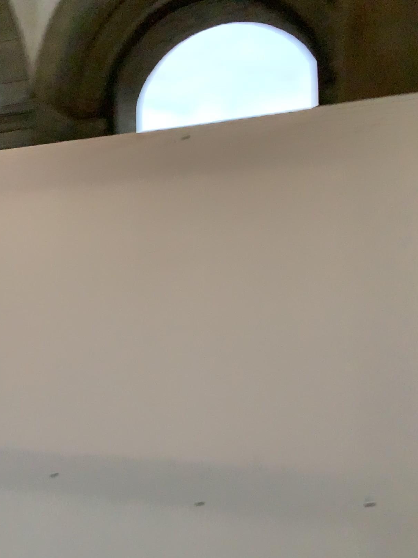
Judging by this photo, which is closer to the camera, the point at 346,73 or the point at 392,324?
the point at 392,324

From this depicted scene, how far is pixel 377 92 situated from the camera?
1.61 meters

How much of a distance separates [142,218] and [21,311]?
533 millimetres

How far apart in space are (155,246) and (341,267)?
55cm

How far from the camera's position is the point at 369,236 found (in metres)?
1.43

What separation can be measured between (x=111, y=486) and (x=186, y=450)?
11.2 inches

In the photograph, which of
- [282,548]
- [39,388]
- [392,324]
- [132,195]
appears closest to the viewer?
[392,324]

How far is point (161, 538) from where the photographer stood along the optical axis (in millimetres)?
1634

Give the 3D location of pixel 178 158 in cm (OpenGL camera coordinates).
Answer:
(-9, 36, -162)

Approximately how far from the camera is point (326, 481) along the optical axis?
57.6 inches

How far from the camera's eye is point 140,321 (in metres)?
1.66

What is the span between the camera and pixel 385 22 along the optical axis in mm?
1586

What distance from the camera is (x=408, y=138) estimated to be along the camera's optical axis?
1.39m

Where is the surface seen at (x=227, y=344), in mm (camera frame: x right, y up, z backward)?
(54, -187, -1564)

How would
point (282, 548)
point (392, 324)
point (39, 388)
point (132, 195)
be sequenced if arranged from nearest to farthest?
point (392, 324), point (282, 548), point (132, 195), point (39, 388)

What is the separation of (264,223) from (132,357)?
0.57 meters

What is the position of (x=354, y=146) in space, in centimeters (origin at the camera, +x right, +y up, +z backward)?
(38, 35, -144)

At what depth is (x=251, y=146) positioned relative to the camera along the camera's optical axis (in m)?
1.54

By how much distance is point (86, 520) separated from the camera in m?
1.72

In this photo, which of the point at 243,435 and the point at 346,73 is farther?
the point at 346,73

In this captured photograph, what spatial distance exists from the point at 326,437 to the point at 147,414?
529 millimetres

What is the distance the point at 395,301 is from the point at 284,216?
37 cm

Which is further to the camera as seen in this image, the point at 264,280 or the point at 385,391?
the point at 264,280
